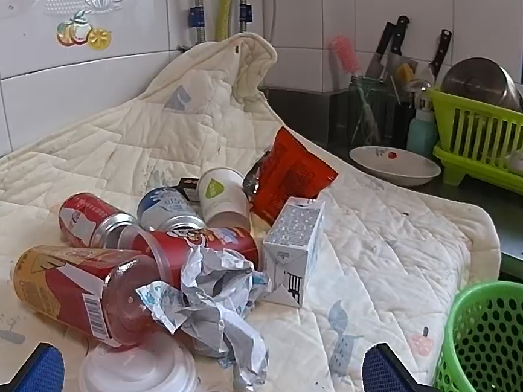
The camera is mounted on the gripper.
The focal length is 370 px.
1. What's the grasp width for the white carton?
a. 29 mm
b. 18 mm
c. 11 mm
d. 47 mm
d. 47 mm
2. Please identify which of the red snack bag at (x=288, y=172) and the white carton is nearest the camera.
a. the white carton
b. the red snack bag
a. the white carton
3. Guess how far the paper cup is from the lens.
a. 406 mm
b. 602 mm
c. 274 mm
a. 406 mm
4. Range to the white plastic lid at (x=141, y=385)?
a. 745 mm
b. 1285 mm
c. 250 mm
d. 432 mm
c. 250 mm
